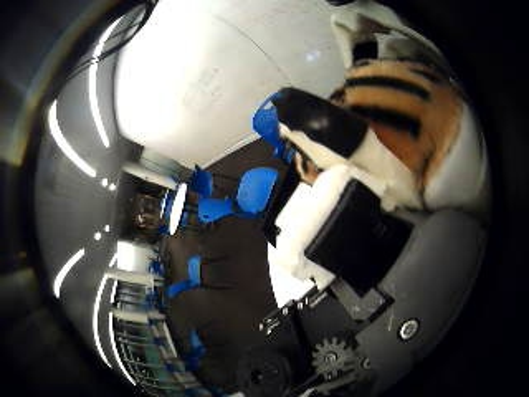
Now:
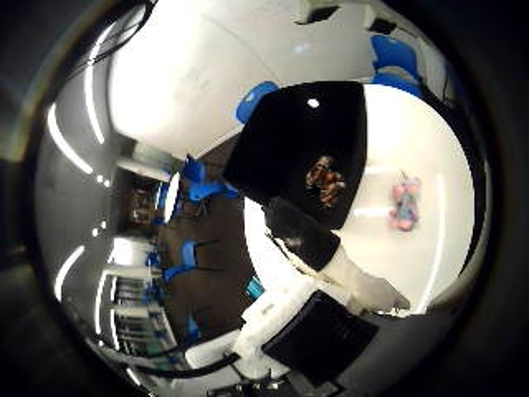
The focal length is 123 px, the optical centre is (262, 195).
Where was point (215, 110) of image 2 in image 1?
[226, 118]
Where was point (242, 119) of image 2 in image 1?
[257, 129]
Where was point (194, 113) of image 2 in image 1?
[203, 121]
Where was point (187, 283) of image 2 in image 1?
[191, 295]
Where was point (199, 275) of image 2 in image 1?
[204, 289]
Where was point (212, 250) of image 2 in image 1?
[220, 267]
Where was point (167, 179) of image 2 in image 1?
[174, 187]
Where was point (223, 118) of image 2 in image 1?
[235, 126]
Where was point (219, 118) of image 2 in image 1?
[230, 126]
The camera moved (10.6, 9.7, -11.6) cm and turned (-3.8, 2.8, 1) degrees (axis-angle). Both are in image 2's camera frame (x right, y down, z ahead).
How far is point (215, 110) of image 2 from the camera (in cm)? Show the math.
Match in image 1: (226, 118)
Lens distortion: too large to triangulate
Depth: about 200.3 cm
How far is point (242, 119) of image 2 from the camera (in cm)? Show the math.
Match in image 1: (257, 129)
Lens distortion: too large to triangulate
Depth: about 94.8 cm
